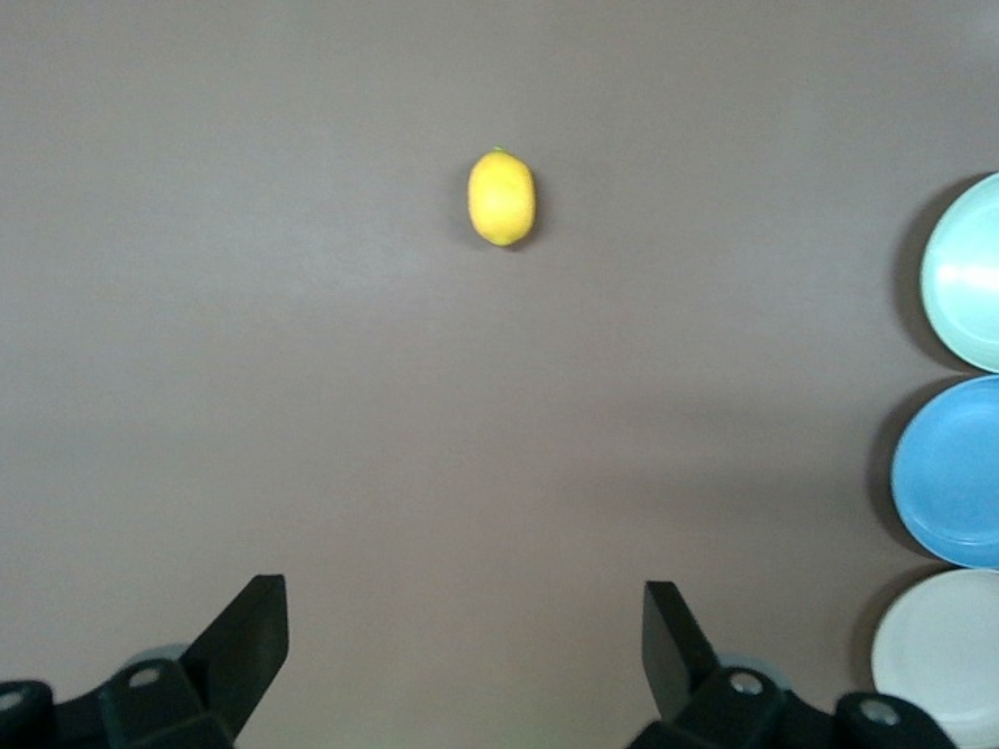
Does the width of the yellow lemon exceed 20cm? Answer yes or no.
no
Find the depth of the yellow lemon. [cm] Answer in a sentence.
Relative to the camera, the yellow lemon sits at a depth of 55.2cm.
